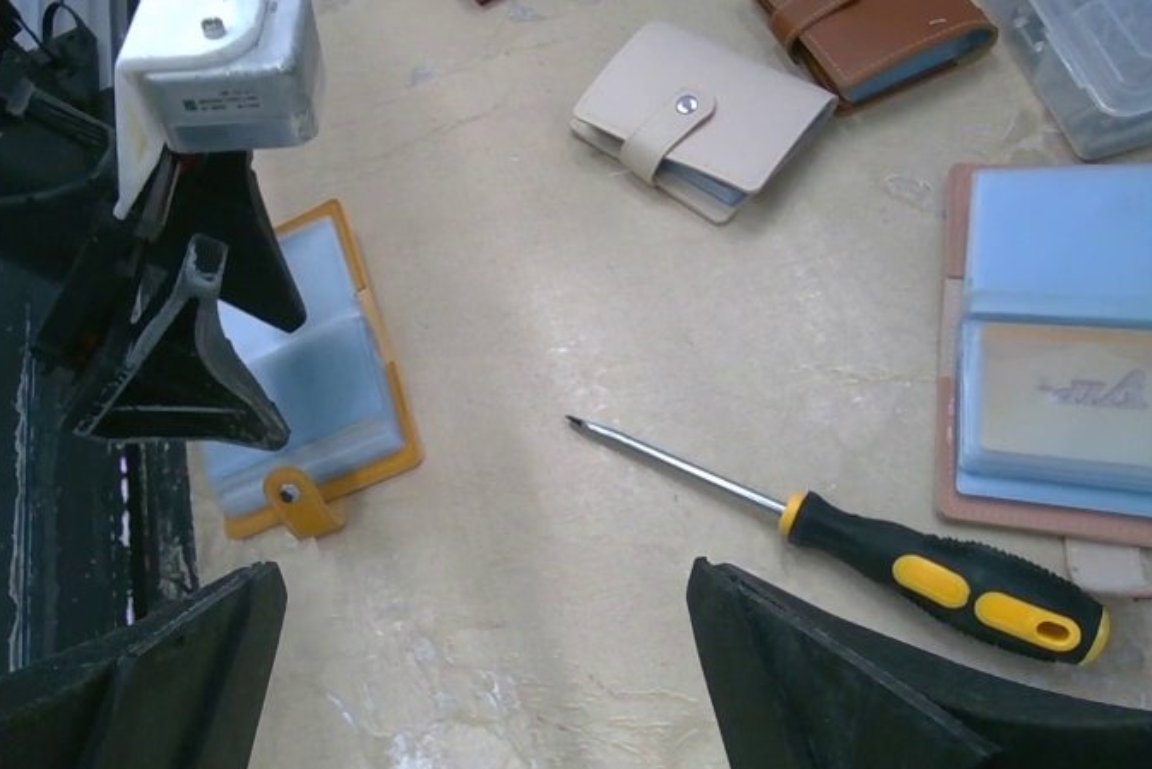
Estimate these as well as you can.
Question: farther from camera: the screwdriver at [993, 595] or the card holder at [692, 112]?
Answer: the card holder

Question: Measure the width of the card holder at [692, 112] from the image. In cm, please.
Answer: 7.3 cm

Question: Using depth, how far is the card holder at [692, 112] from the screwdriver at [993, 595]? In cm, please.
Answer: 23.9 cm

